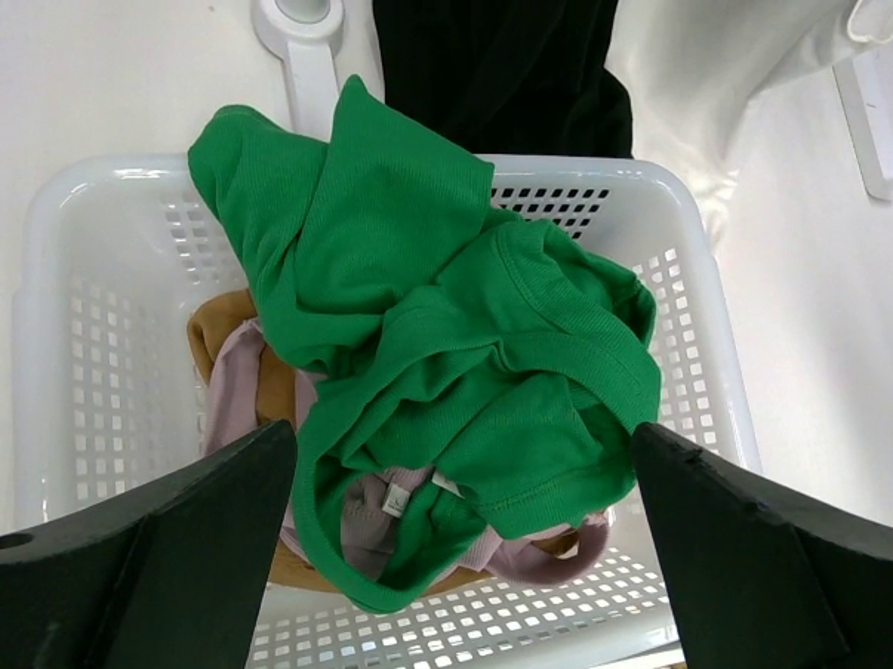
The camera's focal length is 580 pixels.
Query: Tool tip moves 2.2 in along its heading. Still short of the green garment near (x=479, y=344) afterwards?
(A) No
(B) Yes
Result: B
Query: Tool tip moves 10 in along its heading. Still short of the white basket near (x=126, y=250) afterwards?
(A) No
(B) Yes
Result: A
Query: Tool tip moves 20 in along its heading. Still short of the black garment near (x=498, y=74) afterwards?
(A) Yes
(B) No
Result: B
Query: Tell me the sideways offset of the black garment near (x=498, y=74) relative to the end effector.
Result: right: 1.3 cm
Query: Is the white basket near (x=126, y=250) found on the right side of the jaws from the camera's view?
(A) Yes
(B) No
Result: B
